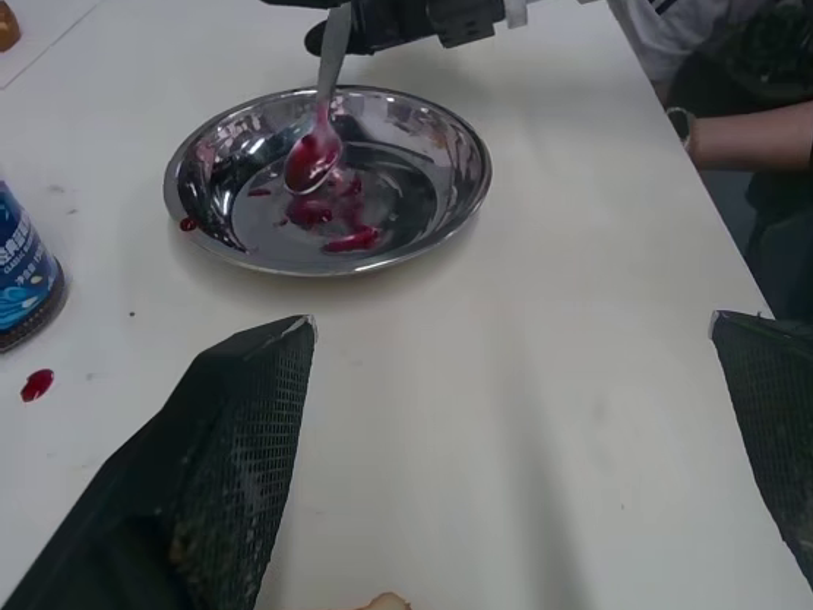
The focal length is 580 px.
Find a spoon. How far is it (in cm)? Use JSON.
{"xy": [320, 132], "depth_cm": 28.4}
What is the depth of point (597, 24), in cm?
44.7
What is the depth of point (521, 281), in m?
0.244
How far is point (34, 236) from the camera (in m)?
0.210
